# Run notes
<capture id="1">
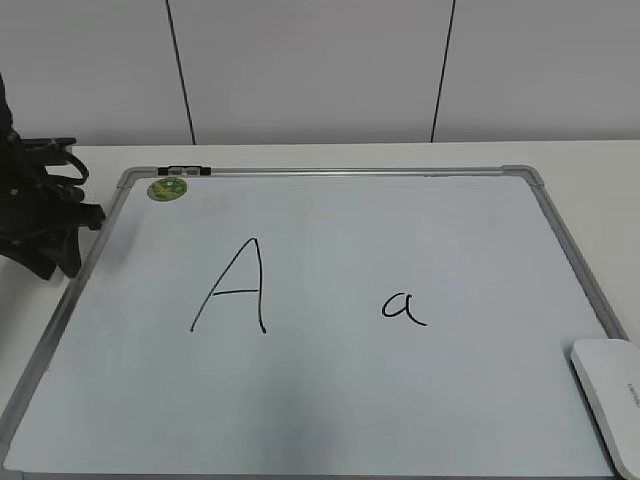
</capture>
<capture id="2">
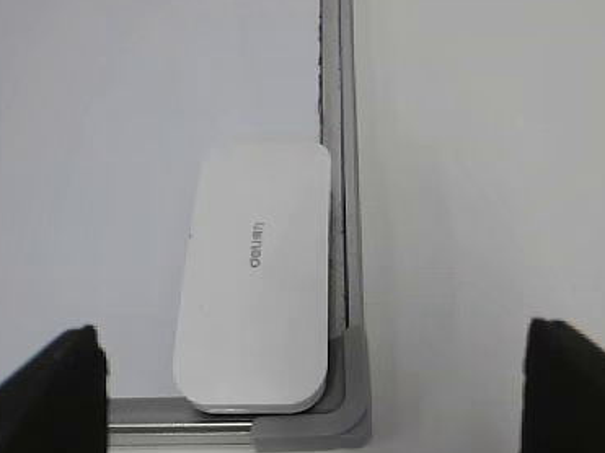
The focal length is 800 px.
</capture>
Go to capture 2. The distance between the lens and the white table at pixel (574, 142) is 41.9 cm.
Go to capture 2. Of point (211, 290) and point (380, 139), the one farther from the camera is point (380, 139).
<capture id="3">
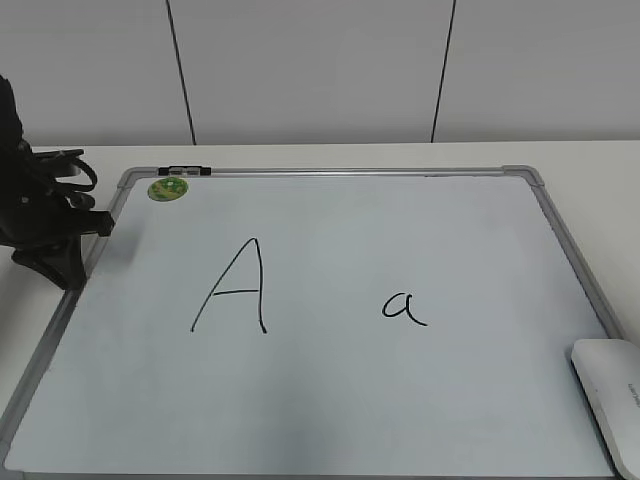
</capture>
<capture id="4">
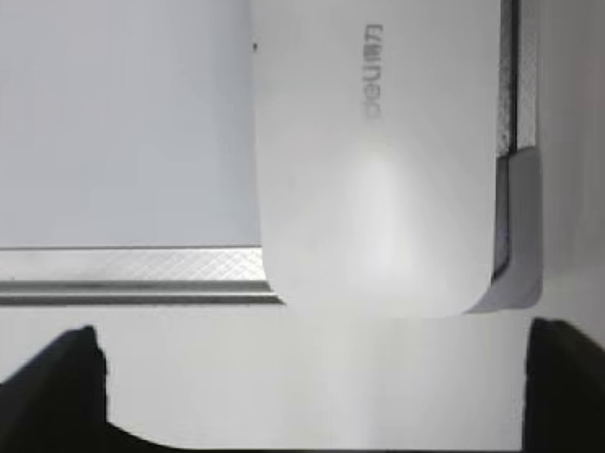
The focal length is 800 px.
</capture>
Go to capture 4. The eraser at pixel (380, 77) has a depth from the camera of 21.9 cm.
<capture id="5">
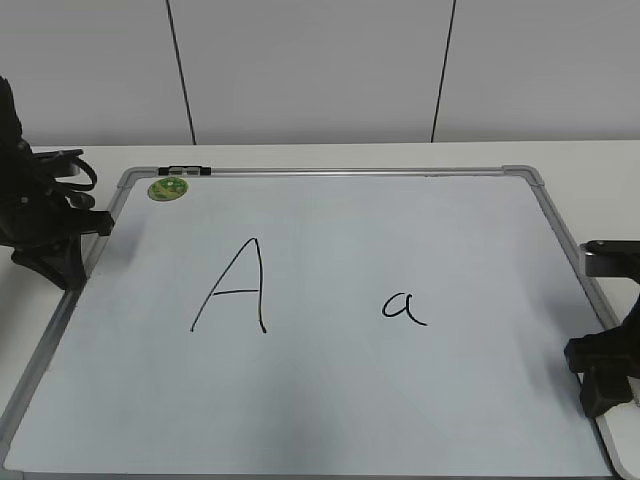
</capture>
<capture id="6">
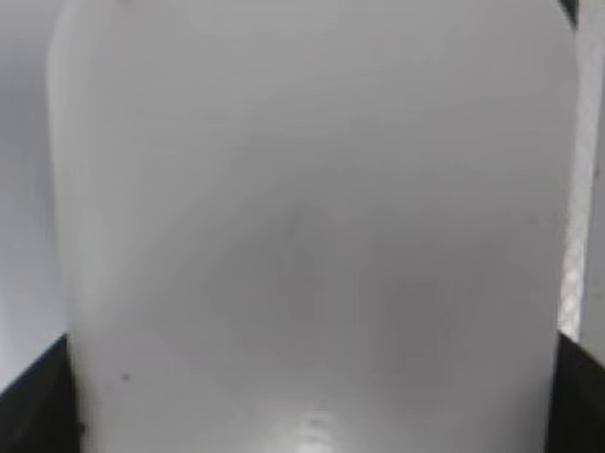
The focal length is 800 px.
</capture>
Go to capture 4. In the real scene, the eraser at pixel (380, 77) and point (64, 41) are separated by 10.7 cm, point to point.
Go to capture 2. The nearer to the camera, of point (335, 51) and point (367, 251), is point (367, 251).
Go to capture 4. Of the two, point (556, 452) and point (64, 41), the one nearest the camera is point (556, 452).
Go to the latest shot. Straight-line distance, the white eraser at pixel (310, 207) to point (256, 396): 2.5 cm.
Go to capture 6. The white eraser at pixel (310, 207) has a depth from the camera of 9.2 cm.
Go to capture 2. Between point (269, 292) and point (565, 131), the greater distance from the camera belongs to point (565, 131).
